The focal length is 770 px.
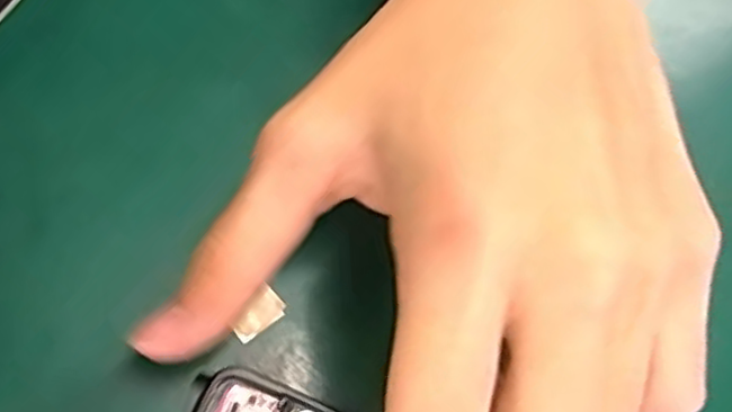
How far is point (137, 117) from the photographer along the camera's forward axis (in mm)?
237

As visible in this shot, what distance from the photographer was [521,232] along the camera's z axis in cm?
16.3

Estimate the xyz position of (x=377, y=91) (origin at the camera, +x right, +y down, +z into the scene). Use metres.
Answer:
(0.002, -0.027, 0.194)

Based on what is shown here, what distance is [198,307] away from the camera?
7.31 inches

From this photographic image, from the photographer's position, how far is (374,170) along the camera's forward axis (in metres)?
0.192

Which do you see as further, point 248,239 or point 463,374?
point 248,239

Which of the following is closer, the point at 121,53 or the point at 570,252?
the point at 570,252

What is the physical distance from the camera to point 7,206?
0.716 feet

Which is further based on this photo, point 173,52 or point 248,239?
point 173,52

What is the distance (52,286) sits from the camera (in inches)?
8.28

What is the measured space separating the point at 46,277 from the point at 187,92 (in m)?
0.074

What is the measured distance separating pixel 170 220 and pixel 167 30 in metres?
0.068

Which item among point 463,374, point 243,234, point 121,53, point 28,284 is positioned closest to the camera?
point 463,374

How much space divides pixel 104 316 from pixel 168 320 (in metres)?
0.037

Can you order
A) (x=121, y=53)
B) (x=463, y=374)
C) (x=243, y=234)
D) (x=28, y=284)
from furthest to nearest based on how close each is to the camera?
(x=121, y=53) → (x=28, y=284) → (x=243, y=234) → (x=463, y=374)

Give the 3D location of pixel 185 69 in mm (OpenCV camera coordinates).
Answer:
(-58, -44, 245)

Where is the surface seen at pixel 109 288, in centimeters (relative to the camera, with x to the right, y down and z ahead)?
(-7.4, 2.4, 21.4)

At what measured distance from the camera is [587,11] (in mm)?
199

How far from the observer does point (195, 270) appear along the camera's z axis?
0.188m

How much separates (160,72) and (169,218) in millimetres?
51

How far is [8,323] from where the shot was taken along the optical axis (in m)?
0.206

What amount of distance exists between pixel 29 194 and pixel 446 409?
0.457 ft
